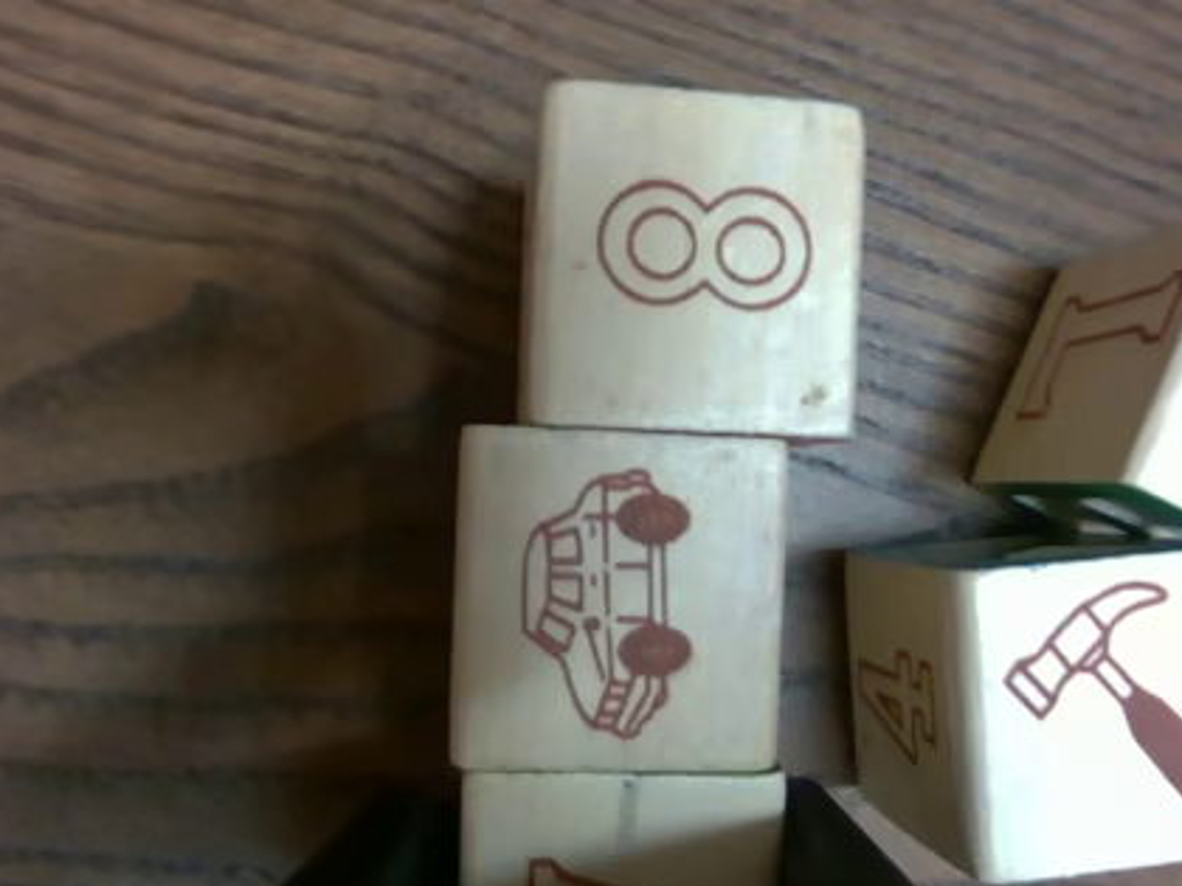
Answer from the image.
Which way, right or left, should you tell someone standing in front of the camera and facing it to turn so the hammer cube at 1053,693 is straight ahead? -> left
To reach the pale wooden cube at 696,195 starting at the hammer cube at 1053,693, which would be the wrong way to move in the image, right or left? -> right
